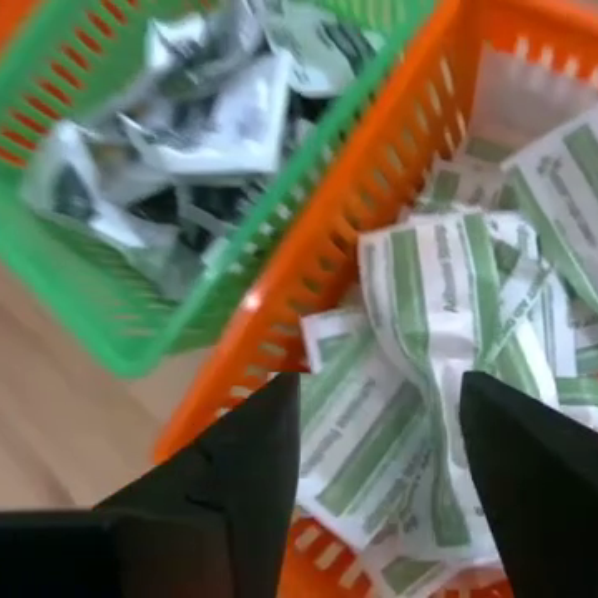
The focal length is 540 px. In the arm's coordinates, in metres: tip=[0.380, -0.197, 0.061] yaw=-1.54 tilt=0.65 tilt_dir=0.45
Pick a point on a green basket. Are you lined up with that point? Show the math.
Green basket: at (130, 316)
Where the gripper would land if it went straight down: (404, 395)
Error right in the picture ≈ -0.084 m
Error up in the picture ≈ 0.025 m
Picture right, in the arm's axes = (cos(yaw), sin(yaw)) = (cos(-1.54), sin(-1.54)) = (0.031, -1.000)
Picture up, in the arm's axes = (-sin(yaw), cos(yaw)) = (1.000, 0.031)
Move = error right × picture right + error up × picture up = -0.084 × (0.031, -1.000) + 0.025 × (1.000, 0.031) = (0.022, 0.085) m
New position = tip + move = (0.380, -0.197) + (0.022, 0.085) = (0.402, -0.112) m
Length of the move = √(0.022² + 0.085²) = 0.088 m
Lined up (within 0.02 m)? 0.088 ≥ 0.02, so no
